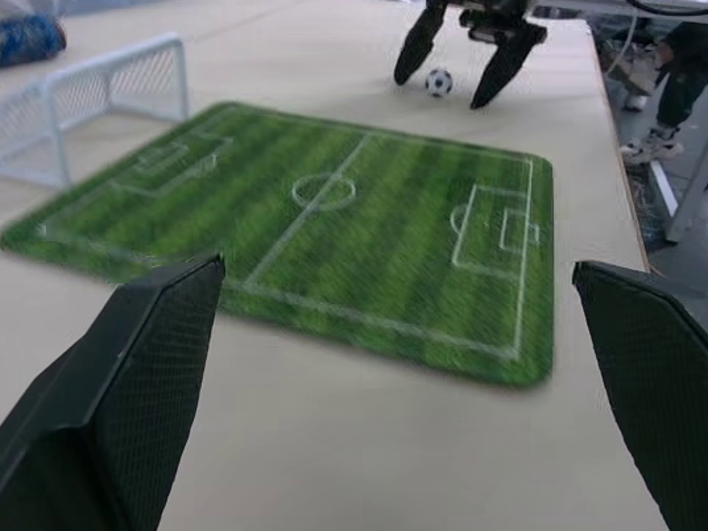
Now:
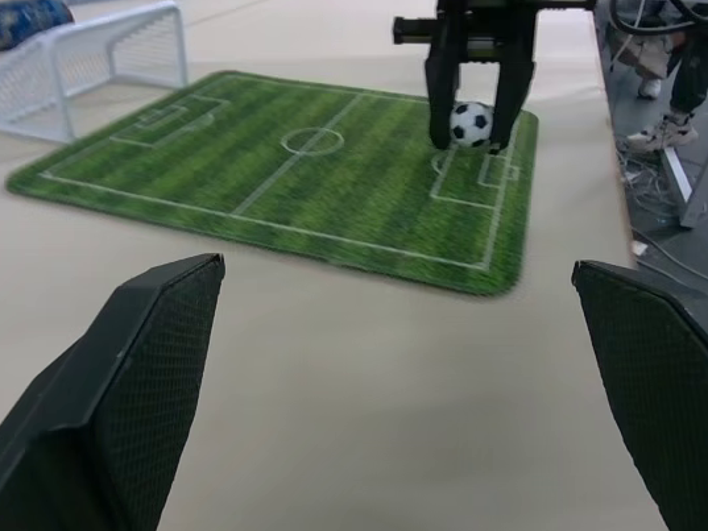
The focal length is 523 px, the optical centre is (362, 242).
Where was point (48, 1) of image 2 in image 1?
[39, 19]
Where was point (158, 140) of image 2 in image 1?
[160, 187]
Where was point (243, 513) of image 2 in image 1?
out of view
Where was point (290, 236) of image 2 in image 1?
[309, 312]
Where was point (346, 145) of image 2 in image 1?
[358, 197]
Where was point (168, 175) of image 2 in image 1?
[173, 232]
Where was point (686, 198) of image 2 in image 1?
[671, 212]
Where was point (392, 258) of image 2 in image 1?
[418, 342]
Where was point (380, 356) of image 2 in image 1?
[415, 468]
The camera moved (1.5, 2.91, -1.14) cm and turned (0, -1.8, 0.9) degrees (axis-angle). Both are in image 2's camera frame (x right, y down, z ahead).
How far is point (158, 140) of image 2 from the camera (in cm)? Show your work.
Match in image 1: (160, 187)
Lens distortion: small
Corrected for the turn = (160, 187) rotated by (0, 1.8, -0.9) degrees = (178, 191)
Parallax in y = 191 - 140 = 51 px
Pixels from centre = 191 - 242 = -51 px
Depth = (focal length * move down - pixels from centre * move ahead) / parallax = (523 * 2.91 - (-51) * (-1.14)) / 51 = (1521.93 - 58.14) / 51 = 1463.79 / 51 = 28.7 cm
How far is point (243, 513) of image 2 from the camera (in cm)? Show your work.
Match in image 1: out of view, so can't triangulate
Estimated depth ~ 10.9 cm
